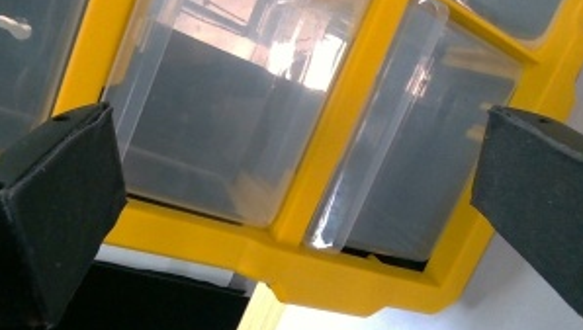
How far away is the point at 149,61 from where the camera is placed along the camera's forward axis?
0.142m

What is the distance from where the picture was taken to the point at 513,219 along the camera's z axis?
0.296ft

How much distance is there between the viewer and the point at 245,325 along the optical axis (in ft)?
1.529

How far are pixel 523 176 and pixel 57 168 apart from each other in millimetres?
89

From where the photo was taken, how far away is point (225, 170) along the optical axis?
0.546 feet

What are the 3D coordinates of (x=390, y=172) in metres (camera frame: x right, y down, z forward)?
(0.045, 0.004, 0.196)

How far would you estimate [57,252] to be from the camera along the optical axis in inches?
2.87

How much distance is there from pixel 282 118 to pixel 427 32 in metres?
0.067

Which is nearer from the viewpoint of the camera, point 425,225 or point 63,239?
point 63,239

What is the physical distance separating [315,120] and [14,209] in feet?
0.415

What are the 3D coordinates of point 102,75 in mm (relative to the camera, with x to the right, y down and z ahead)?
(-62, -29, 136)

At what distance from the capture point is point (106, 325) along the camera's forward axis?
114.2cm

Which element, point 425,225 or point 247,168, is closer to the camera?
point 247,168

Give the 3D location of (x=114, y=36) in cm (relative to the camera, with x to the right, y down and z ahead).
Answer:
(-5.7, -4.2, 13.4)

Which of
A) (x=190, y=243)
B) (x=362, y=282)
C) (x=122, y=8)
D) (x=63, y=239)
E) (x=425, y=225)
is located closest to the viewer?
(x=63, y=239)

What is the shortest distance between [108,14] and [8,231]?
0.301 ft

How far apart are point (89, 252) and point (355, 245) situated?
0.140 meters

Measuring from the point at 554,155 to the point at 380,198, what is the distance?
12.2 centimetres

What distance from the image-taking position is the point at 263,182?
174 millimetres

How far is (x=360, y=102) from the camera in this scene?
174 mm

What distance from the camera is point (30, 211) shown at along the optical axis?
0.215 feet

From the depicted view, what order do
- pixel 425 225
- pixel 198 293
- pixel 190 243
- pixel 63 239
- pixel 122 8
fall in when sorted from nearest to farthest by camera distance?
pixel 63 239 < pixel 122 8 < pixel 190 243 < pixel 425 225 < pixel 198 293

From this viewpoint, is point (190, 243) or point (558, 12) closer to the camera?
point (190, 243)
